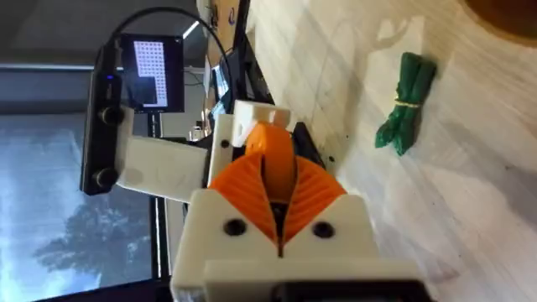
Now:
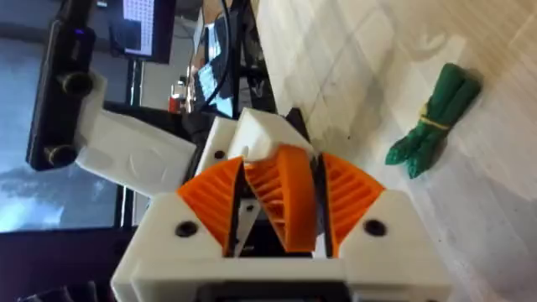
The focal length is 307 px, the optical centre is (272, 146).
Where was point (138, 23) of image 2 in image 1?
[152, 78]
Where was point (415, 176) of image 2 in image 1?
[403, 153]
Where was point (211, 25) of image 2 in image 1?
[216, 67]
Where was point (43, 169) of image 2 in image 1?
[93, 193]
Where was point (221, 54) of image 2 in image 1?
[229, 90]
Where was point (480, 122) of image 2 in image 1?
[443, 95]
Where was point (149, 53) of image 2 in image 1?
[165, 104]
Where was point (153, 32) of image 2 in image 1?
[166, 84]
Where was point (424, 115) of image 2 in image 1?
[396, 99]
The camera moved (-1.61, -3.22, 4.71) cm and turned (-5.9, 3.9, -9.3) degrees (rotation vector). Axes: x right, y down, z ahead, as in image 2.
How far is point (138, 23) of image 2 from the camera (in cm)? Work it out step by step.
Same point in image 1: (152, 78)
Lens distortion: small
Corrected for the turn = (152, 78) rotated by (5.9, -3.9, 9.3) degrees = (139, 20)
Disparity in y = 20 - 23 = -3 px, too small to triangulate
Depth: about 159.1 cm
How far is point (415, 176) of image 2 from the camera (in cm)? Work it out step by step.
Same point in image 1: (403, 153)
Lens distortion: small
Corrected for the turn = (403, 153) rotated by (5.9, -3.9, 9.3) degrees = (379, 141)
Disparity in x = 379 - 415 = -36 px
Pixels from centre = 379 - 272 = 107 px
Depth = (focal length * move right - pixels from centre * move ahead) / disparity = (307 * (-1.61) - 107 * 4.71) / (-36) = (-494.27 - 503.97) / (-36) = -998.24 / (-36) = 27.7 cm
